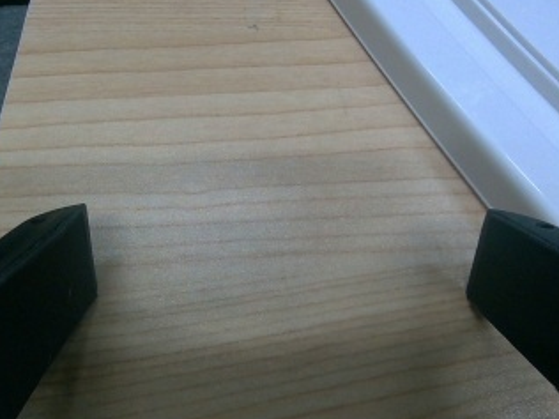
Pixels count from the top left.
I need to know: is the point at x=177, y=267 nearer the camera than the grey handle at x=473, y=110 is? Return a boolean.
true
From where this photo was taken, how far away is the point at x=115, y=82 in inches? Roughly is fine. Leave out the unit.
5
Determine the distance from the point at x=531, y=379 to the grey handle at x=473, y=110. [inches] Roughly is fine. Leave out the unit.
3
Tell which is farther away: the point at x=107, y=290 or the point at x=379, y=23.
point at x=379, y=23
